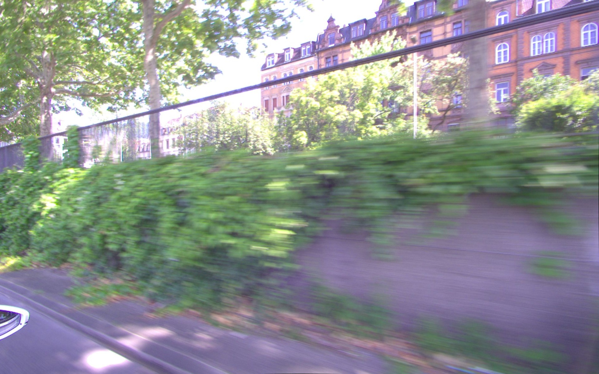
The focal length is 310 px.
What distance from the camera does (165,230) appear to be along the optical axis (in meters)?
3.49

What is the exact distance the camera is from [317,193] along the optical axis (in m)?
2.94

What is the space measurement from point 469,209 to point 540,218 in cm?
47

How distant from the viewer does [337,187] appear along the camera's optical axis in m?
3.01

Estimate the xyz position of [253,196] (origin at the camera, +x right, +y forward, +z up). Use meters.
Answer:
(-0.48, 3.20, -0.04)

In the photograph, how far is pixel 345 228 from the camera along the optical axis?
304 cm

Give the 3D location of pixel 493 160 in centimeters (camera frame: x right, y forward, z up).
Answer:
(142, 225, 22)

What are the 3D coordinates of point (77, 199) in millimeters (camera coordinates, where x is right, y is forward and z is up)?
(-3676, 5068, -108)

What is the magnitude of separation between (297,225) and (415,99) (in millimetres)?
1551

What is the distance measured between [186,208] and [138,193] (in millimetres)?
1032

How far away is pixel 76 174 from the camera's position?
18.8 feet

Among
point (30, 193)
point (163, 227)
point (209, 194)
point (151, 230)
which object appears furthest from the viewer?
point (30, 193)

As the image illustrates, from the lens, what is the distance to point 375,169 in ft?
8.48

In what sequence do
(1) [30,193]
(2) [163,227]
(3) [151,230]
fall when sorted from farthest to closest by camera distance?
(1) [30,193] → (3) [151,230] → (2) [163,227]

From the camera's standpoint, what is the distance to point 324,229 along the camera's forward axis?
3081mm

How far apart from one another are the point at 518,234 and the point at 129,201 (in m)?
4.57

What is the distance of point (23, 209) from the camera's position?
6.43m

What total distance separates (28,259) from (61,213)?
4.32 feet

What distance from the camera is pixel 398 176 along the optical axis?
2.66 metres

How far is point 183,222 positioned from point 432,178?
2.83 m

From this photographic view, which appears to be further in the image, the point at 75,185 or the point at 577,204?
the point at 75,185

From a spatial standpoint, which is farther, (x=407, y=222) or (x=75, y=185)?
(x=75, y=185)

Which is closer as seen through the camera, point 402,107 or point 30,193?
point 402,107
